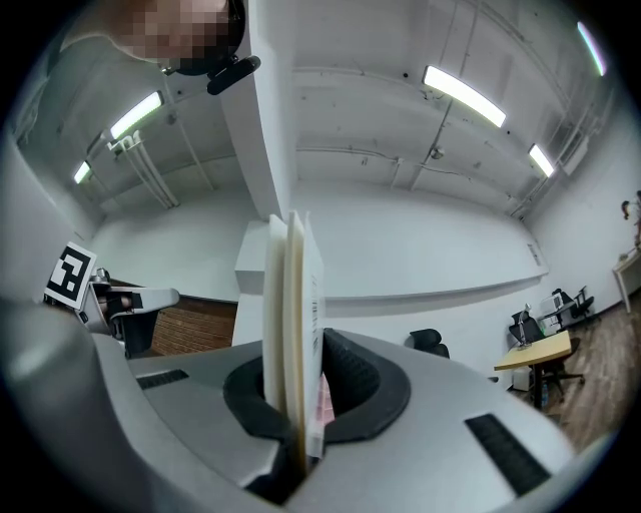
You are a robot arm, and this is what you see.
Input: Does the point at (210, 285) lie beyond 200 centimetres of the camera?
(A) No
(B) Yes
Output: (A)
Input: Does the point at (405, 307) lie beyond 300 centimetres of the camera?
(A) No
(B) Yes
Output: (A)
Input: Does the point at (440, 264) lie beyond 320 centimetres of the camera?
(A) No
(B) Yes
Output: (A)
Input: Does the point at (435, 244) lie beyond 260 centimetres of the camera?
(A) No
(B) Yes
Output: (A)
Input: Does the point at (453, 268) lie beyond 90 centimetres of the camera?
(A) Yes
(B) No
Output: (A)
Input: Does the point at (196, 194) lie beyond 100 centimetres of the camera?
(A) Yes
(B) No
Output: (A)
